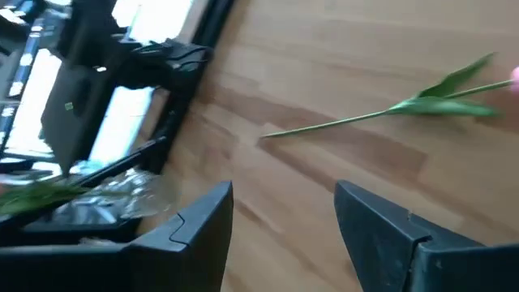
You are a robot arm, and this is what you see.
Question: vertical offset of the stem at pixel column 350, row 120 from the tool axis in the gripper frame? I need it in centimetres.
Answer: 3.2 cm down

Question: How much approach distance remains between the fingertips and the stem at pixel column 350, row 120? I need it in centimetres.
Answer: roughly 23.3 cm

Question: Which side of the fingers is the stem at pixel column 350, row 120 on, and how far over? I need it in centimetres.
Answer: 9.9 cm to the right

